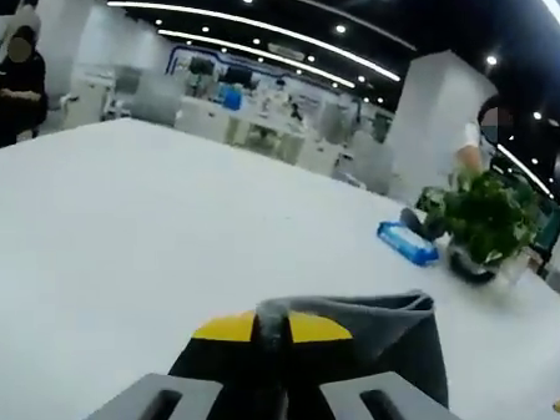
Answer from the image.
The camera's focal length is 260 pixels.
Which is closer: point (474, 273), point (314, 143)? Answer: point (474, 273)
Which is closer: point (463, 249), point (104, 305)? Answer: point (104, 305)
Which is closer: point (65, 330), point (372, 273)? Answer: point (65, 330)
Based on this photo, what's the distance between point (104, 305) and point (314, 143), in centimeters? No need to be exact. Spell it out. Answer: two hundred ninety centimetres
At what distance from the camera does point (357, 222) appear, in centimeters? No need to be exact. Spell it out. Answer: seventy-nine centimetres
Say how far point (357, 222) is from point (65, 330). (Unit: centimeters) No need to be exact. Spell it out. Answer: seventy-six centimetres
